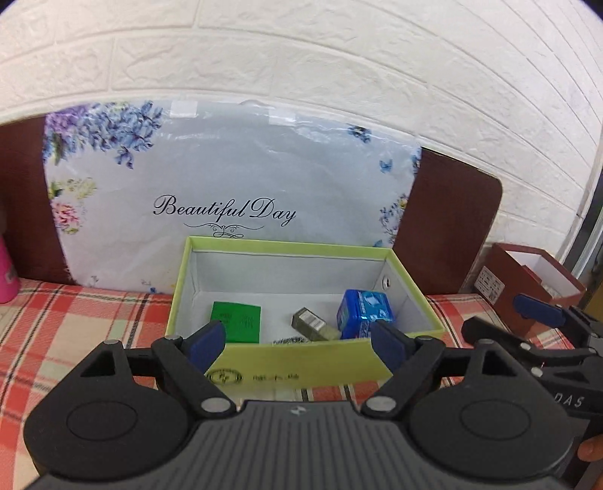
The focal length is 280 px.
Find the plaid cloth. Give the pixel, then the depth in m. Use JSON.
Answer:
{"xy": [75, 324], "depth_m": 0.272}

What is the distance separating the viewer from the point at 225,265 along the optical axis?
358 millimetres

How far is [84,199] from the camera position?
26.8 centimetres

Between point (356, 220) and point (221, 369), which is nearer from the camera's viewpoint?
point (221, 369)

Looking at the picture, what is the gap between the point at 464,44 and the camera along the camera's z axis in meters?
0.26

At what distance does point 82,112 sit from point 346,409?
366 millimetres

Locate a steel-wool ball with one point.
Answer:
(292, 341)

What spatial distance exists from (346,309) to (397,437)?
293mm

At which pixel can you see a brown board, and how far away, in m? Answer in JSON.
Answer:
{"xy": [449, 226], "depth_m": 0.405}

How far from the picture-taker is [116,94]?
0.23 m

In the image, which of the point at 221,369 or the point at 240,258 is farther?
the point at 240,258

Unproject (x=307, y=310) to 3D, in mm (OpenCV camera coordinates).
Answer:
(12, 71, 352)

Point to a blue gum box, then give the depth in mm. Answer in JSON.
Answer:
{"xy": [364, 313], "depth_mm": 319}

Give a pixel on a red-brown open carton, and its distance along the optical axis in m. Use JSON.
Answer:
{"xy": [528, 287], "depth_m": 0.378}

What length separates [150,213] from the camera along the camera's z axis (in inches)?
11.94

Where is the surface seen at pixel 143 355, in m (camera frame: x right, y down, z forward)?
(-0.056, 0.036, 0.085)

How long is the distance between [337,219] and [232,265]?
0.488ft

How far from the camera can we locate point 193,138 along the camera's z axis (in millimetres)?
269

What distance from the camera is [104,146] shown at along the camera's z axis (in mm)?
245

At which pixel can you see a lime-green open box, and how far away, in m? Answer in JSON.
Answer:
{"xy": [302, 362], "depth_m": 0.245}

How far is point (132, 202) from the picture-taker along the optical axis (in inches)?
11.40

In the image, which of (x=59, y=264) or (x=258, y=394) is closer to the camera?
(x=258, y=394)

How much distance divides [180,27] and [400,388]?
357 millimetres
